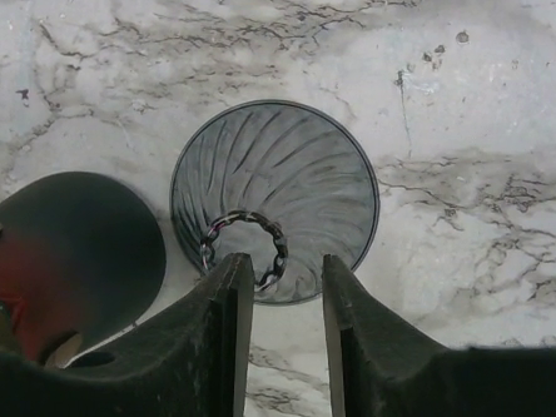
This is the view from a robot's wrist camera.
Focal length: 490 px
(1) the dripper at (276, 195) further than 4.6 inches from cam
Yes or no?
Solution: Yes.
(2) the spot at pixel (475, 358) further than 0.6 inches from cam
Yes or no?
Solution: Yes.
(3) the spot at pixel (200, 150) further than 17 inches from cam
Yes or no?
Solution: No.
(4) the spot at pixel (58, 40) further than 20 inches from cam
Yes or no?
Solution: No.
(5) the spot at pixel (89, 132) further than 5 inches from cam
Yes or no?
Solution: Yes.
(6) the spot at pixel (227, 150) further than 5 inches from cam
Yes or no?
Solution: Yes.
